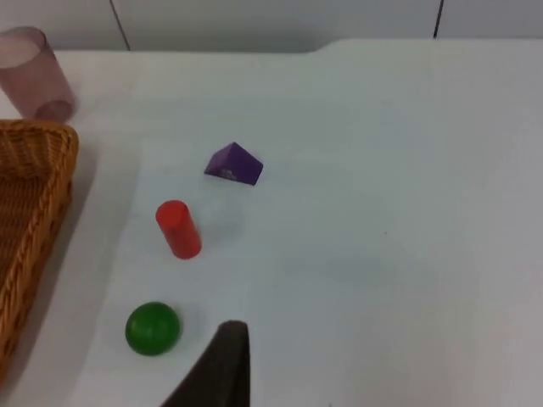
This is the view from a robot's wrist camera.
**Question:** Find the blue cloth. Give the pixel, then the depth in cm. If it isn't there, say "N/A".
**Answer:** N/A

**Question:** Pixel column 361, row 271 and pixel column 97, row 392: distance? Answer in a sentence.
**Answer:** They're about 24.9 centimetres apart.

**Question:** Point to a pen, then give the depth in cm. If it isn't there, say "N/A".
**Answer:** N/A

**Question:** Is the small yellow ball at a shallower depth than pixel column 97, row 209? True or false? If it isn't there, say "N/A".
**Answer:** N/A

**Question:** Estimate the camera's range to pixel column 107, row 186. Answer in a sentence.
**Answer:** The depth is 55.6 centimetres.

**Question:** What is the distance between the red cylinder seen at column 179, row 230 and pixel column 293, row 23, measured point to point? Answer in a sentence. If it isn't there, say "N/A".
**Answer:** It's about 35.0 centimetres.

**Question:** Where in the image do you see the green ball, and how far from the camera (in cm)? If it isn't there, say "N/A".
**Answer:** column 153, row 327, 42.2 centimetres

